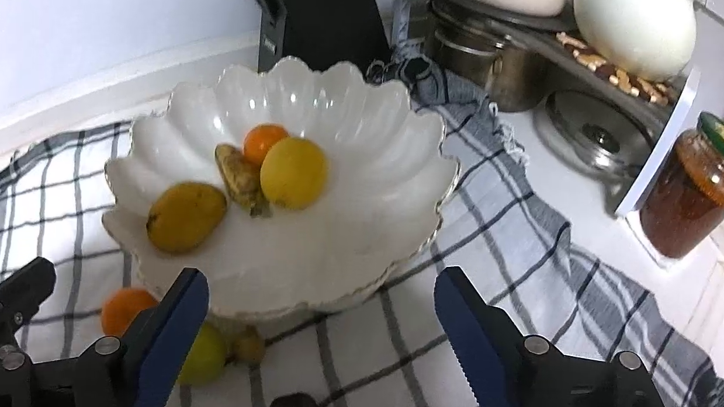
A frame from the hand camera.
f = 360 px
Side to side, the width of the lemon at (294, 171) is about 5.3cm.
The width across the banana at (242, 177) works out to 3.1cm.
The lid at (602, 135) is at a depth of 35.3cm.
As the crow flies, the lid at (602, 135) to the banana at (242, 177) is 42.9cm.
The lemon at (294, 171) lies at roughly 28.3cm from the camera.
